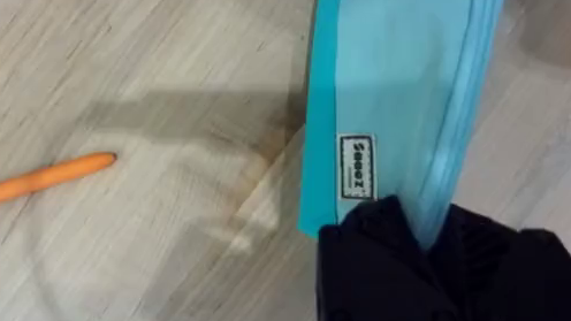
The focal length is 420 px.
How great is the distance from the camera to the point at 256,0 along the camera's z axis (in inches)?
9.76

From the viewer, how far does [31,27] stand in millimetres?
236

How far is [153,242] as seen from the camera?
24.4cm

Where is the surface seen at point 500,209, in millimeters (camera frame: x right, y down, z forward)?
(141, 32, 266)

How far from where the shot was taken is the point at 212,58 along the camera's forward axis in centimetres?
24.6

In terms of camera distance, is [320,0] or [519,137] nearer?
[320,0]

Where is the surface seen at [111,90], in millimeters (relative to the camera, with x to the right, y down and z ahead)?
(-96, -39, 241)

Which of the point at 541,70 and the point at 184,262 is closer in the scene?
the point at 184,262

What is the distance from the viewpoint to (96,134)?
0.240 meters

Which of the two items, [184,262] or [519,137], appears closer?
[184,262]

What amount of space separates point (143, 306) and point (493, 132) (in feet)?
0.787

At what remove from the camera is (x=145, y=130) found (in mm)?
243

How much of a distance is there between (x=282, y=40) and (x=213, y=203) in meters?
0.103

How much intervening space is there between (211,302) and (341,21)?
0.174 metres

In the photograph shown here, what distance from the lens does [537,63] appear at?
10.49 inches

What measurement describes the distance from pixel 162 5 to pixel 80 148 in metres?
0.092

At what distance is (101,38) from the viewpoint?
24.0 centimetres

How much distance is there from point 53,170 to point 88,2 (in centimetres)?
9.3

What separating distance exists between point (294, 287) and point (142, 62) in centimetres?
15.7

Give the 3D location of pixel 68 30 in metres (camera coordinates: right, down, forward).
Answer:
(-0.117, -0.070, 0.238)

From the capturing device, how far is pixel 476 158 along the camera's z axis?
0.264m
